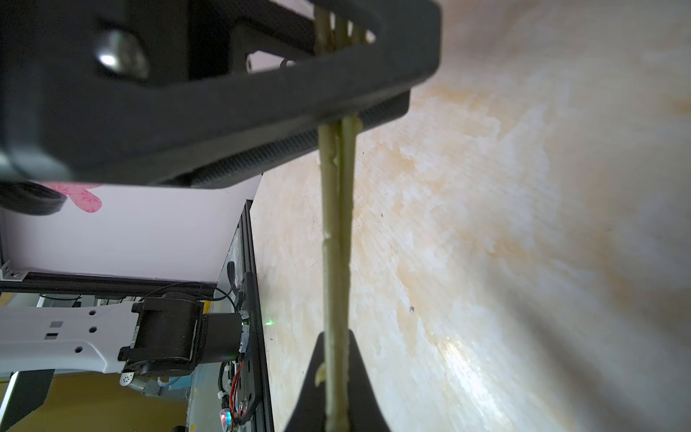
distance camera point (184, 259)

65.2 cm.

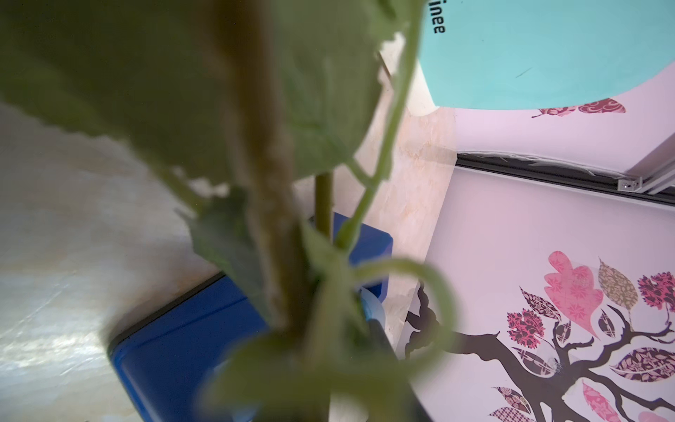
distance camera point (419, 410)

6.4 cm.

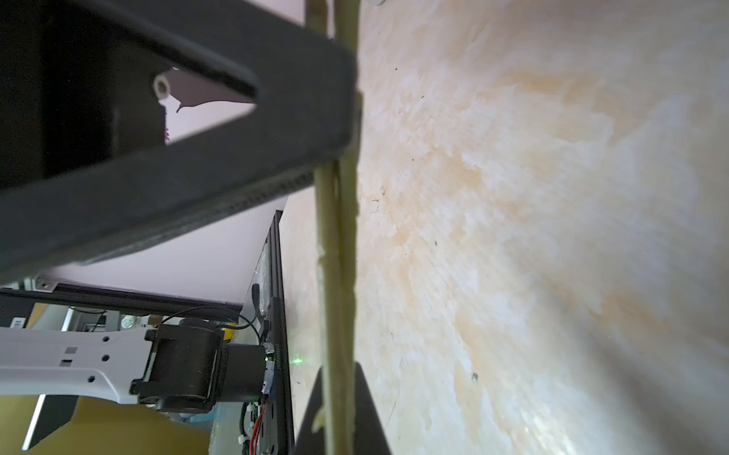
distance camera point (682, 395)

8.8 cm.

